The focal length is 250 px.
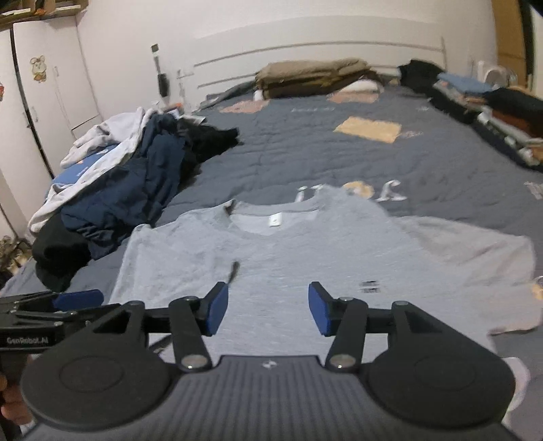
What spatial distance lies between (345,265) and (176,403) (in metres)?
0.27

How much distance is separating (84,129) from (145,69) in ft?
2.49

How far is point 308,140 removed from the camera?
0.66 m

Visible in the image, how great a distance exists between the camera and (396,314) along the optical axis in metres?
0.08

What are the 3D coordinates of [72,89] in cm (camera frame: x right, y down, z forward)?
(-168.8, -119.1, 142.3)

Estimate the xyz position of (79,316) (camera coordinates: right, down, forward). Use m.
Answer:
(-0.136, 0.064, 0.137)

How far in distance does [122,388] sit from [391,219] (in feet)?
1.14

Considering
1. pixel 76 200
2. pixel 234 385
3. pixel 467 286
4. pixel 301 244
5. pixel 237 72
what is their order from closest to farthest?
pixel 234 385, pixel 467 286, pixel 301 244, pixel 76 200, pixel 237 72

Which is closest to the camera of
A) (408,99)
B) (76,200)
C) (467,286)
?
(467,286)

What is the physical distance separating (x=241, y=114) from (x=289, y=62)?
1.528ft

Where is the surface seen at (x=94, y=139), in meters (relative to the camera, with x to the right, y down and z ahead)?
(-0.748, -0.379, 0.853)

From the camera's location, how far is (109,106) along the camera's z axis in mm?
1762

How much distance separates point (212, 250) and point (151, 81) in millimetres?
1923

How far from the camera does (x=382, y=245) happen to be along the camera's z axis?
290 millimetres

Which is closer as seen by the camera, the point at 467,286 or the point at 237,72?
the point at 467,286

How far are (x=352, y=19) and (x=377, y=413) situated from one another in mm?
1746

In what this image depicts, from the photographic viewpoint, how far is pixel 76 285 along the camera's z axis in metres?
0.34

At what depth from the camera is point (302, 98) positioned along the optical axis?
113.6 centimetres

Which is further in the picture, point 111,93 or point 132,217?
point 111,93

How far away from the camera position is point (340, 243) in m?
0.32

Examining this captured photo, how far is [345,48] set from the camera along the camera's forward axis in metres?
1.21

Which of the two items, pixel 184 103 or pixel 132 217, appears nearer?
pixel 132 217

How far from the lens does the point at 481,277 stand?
221mm
